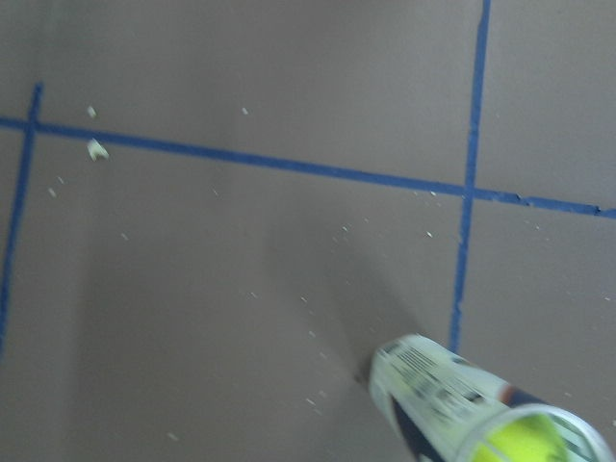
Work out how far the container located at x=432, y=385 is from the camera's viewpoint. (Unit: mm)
259
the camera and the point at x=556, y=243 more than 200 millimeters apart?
Yep
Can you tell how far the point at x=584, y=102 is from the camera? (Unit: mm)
425
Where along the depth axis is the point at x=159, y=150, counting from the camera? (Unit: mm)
402
